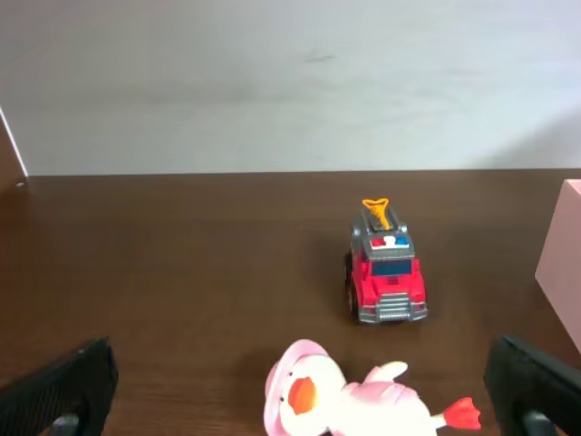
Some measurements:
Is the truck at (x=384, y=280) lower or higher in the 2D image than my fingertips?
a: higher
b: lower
a
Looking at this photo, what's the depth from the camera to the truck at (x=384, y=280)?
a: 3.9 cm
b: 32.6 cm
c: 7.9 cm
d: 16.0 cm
b
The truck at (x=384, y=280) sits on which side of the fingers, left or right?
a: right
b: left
a
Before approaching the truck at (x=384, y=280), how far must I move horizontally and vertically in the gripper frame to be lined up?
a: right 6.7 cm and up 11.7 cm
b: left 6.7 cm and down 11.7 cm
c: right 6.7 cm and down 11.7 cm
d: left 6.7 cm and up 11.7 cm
c
